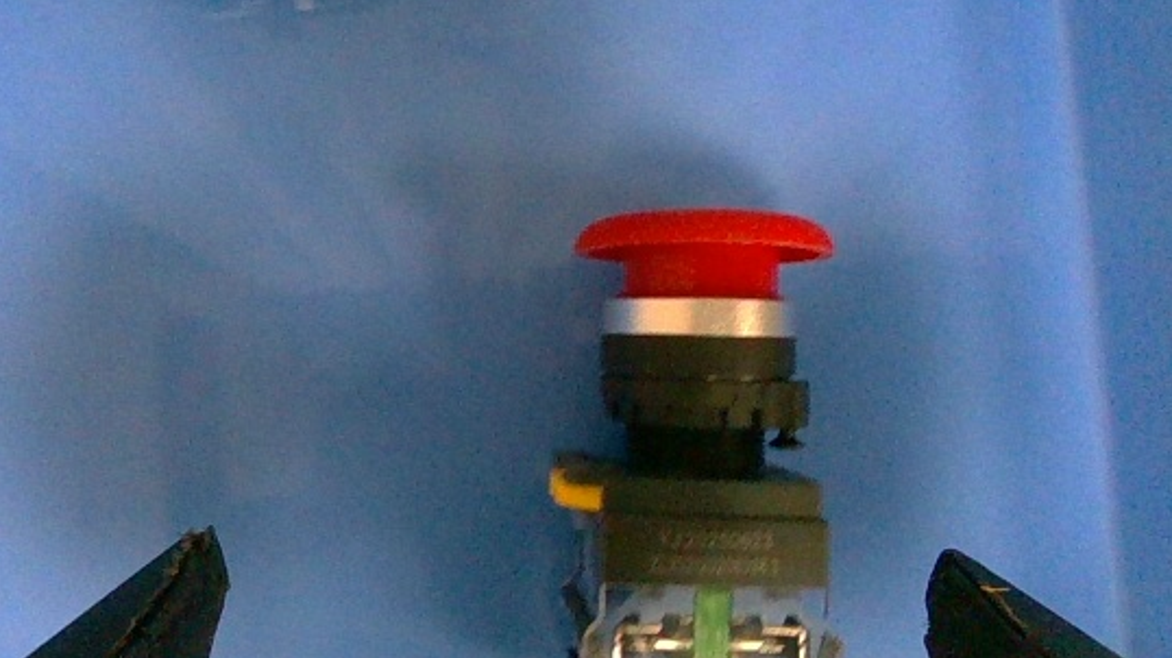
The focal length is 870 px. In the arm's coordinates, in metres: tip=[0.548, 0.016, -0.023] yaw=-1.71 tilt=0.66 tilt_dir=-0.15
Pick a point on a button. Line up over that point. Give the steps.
Button: pixel (702, 478)
Going straight down, the gripper lands at: (522, 520)
Error right in the picture: about 0.022 m
Error up in the picture: about 0.008 m
Picture right, in the arm's axes = (cos(yaw), sin(yaw)) = (cos(-1.71), sin(-1.71)) = (-0.139, -0.990)
Picture up, in the arm's axes = (-sin(yaw), cos(yaw)) = (0.990, -0.139)
Move = error right * picture right + error up * picture up = 0.022 * (-0.139, -0.990) + 0.008 * (0.990, -0.139) = (0.005, -0.023) m
New position = tip + move = (0.548, 0.016) + (0.005, -0.023) = (0.553, -0.007) m
Length of the move = sqrt(0.005^2 + (-0.023)^2) = 0.024 m
Already lined up (within 0.02 m)? 0.024 >= 0.02, so no
